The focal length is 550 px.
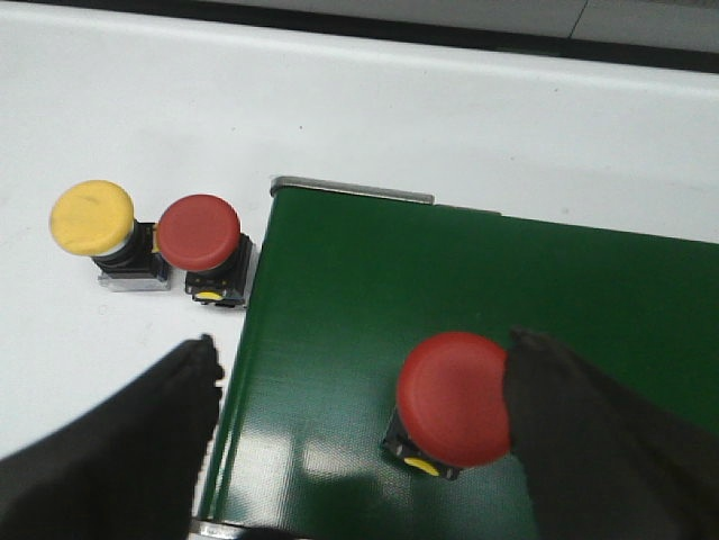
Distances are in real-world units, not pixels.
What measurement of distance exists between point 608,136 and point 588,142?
0.014 metres

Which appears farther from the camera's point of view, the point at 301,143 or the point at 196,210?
the point at 301,143

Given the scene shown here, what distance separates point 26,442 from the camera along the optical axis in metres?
0.290

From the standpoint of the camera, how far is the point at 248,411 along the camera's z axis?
22.9 cm

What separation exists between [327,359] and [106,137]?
0.750 feet

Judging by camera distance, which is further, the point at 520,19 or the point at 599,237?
the point at 520,19

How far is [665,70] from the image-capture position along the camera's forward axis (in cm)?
38.1

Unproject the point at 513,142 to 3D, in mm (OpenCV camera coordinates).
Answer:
(100, -67, 358)

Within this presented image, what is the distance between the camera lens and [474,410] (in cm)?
16.4

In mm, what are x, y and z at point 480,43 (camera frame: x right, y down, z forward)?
(85, -143, 394)

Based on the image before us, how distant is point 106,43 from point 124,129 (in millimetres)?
75

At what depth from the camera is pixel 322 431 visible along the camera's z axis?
0.226m

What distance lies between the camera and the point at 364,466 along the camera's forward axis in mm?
221

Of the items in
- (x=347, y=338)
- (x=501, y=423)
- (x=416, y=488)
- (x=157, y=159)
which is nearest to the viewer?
(x=501, y=423)

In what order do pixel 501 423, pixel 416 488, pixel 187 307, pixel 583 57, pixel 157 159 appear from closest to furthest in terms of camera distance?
pixel 501 423
pixel 416 488
pixel 187 307
pixel 157 159
pixel 583 57

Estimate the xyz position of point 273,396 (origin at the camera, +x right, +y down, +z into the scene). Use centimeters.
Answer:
(-3.6, 6.3, 23.1)

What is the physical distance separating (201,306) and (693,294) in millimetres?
250

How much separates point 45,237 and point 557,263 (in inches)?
11.49

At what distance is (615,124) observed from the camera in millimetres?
363

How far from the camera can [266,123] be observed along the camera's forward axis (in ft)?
1.198

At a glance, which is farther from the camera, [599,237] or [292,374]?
[599,237]

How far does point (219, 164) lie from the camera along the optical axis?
0.353m

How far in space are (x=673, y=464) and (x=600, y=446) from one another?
12mm
